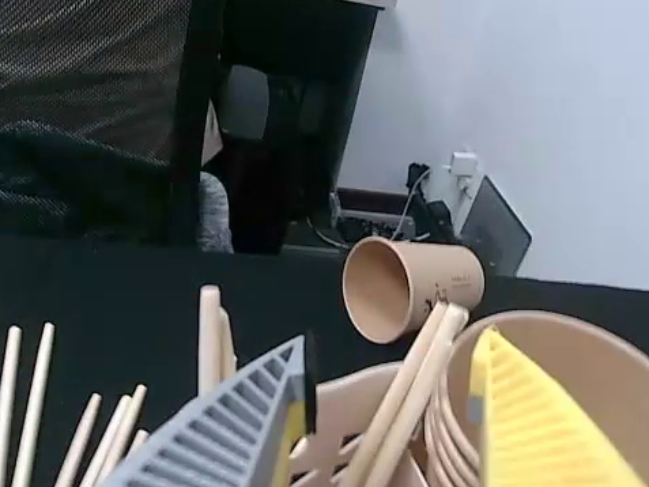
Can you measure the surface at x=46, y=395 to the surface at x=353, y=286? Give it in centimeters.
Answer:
Approximately 21 centimeters.
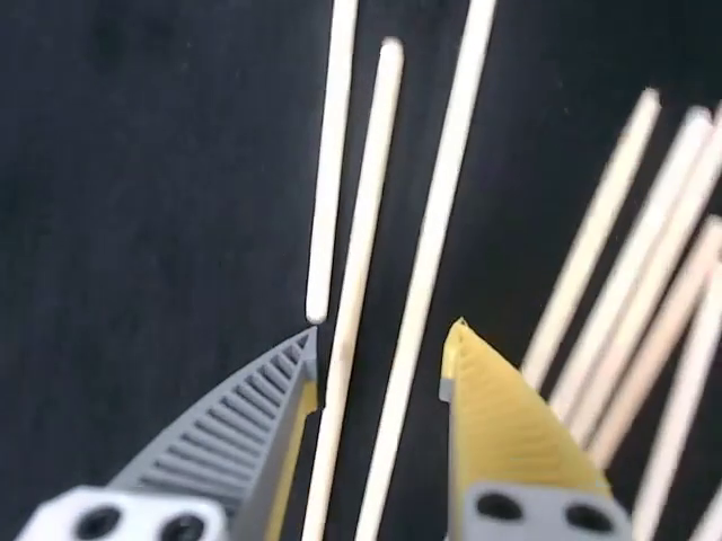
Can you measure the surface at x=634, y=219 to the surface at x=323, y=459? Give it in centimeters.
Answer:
Approximately 10 centimeters.
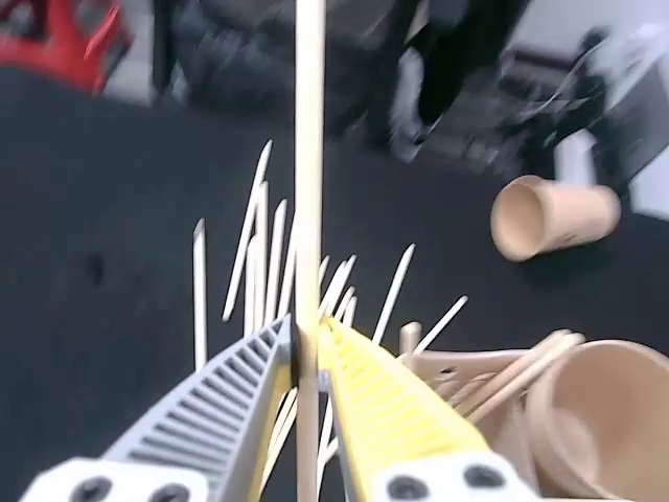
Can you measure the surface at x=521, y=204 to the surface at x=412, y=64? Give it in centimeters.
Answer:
Approximately 42 centimeters.
